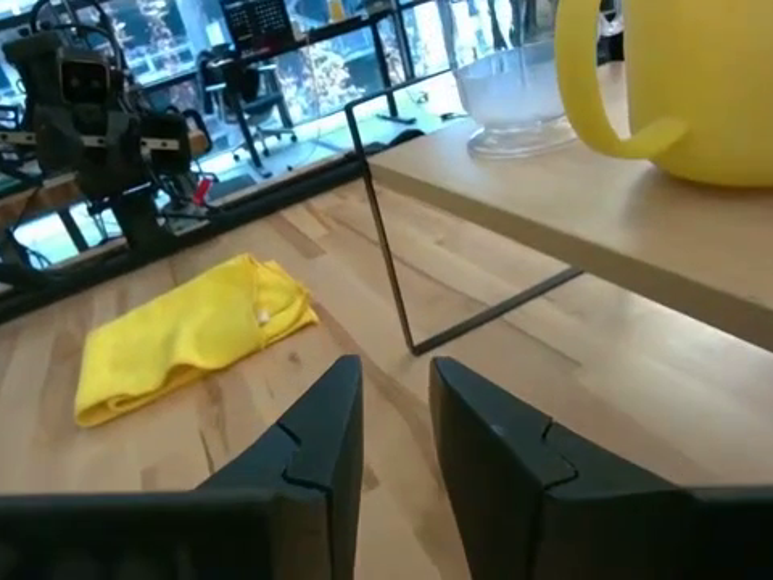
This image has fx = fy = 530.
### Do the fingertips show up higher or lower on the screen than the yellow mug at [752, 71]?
The fingertips are lower in the picture.

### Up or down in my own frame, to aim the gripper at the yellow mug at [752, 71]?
In the gripper's own frame, pointing straight at the yellow mug at [752, 71] requires the gripper to move up.

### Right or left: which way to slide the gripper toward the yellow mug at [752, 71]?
right

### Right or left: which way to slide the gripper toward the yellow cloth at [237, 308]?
left

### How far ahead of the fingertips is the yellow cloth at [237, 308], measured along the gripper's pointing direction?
It's 356 millimeters.

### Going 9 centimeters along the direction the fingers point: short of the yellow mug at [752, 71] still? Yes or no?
No

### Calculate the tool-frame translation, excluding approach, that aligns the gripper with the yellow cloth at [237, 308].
The gripper should go 125 millimeters to the left and 134 millimeters down.

